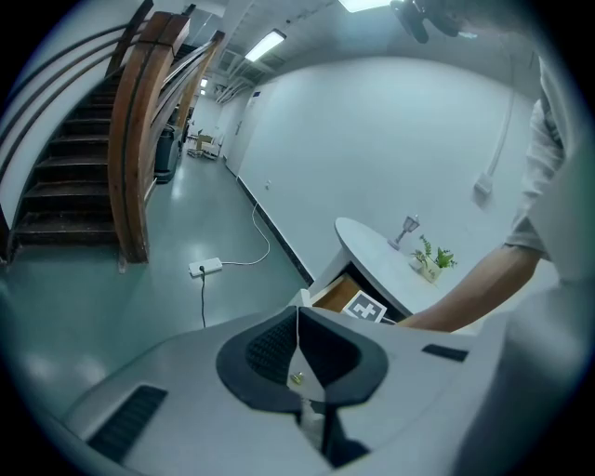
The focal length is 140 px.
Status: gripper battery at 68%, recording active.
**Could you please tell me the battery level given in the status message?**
The gripper battery is at 68%.

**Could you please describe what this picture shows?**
A fisheye view from a gripper shows a person's arm reaching toward an open drawer in a white table, with a corridor and a dark staircase beyond.

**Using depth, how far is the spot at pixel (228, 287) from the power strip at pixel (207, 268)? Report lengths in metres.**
0.20 m

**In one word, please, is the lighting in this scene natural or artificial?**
Artificial

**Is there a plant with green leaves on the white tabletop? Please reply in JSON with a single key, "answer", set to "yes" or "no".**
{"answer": "yes"}

